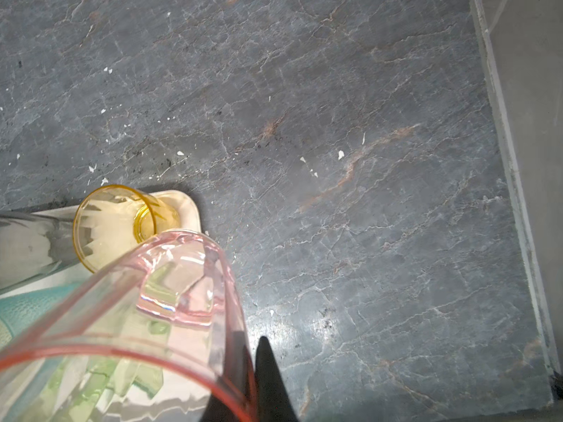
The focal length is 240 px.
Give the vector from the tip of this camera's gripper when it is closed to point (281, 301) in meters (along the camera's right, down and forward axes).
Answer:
(0.011, 0.057, 0.211)

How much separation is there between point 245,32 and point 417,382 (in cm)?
46.5

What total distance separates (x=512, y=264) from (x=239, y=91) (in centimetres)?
38.7

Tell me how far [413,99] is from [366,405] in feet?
1.179

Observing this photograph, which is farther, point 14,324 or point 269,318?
point 269,318

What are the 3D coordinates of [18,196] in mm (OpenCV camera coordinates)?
(-369, -20, 285)

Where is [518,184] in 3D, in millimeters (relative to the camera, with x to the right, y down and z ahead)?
(318, -34, 370)

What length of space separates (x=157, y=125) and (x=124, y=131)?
0.155 ft

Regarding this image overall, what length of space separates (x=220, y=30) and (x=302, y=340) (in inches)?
15.42

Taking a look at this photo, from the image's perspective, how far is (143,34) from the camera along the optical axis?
298 mm

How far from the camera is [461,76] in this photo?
321 mm

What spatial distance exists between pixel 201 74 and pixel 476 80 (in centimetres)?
34.2

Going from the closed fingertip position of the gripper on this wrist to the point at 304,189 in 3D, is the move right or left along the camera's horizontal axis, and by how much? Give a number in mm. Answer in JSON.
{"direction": "right", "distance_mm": 40}

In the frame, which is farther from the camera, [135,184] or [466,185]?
[466,185]

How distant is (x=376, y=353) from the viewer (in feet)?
1.016

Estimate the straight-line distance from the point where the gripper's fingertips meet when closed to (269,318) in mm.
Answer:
224

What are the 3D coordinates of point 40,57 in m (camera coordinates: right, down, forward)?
(-0.337, -0.204, 0.289)

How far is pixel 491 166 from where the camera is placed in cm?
32.1

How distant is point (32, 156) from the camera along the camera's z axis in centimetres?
28.7

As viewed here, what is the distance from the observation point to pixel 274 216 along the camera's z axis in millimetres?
305

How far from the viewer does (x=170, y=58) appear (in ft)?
0.985

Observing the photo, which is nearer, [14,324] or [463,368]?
[14,324]

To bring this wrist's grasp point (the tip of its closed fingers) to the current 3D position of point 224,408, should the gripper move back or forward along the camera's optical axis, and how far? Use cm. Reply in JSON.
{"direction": "back", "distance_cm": 3.5}

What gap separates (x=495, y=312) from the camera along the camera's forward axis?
1.044 feet

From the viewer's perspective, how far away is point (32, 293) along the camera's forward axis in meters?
0.214
